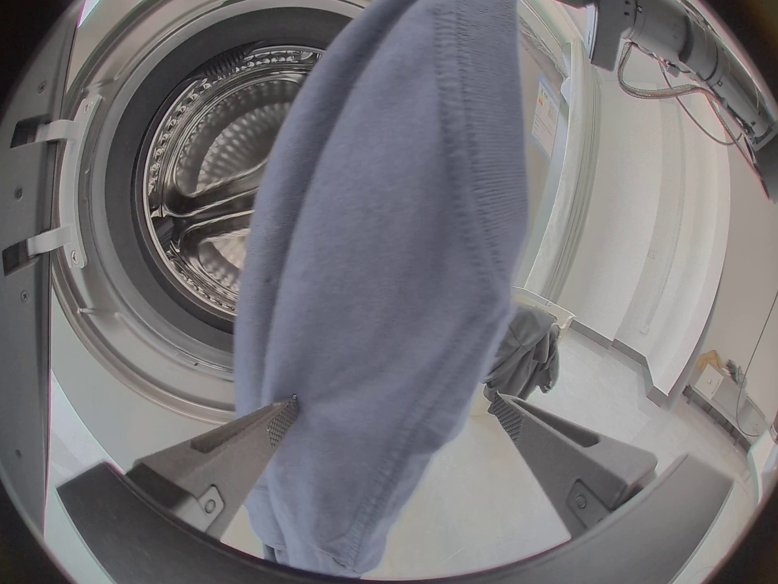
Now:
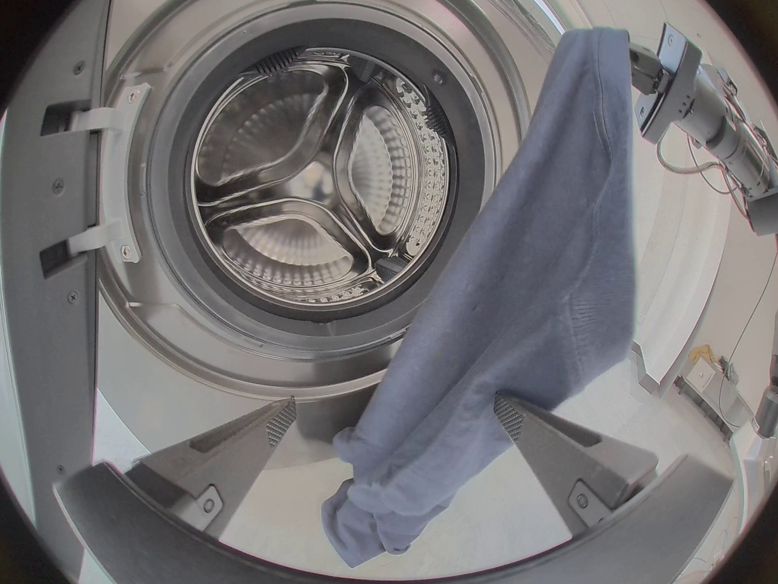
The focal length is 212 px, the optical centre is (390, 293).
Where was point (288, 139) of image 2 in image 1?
[267, 149]
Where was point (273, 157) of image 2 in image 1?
[251, 166]
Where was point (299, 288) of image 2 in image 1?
hidden
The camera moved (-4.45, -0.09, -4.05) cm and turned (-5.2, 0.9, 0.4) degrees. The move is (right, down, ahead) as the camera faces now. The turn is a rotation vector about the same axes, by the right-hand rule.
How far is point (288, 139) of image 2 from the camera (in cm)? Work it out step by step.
Same point in image 1: (267, 149)
Lens distortion: too large to triangulate
Estimated depth ≈ 31.6 cm
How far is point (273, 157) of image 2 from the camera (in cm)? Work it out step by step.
Same point in image 1: (251, 166)
Lens distortion: too large to triangulate
Estimated depth ≈ 31.9 cm
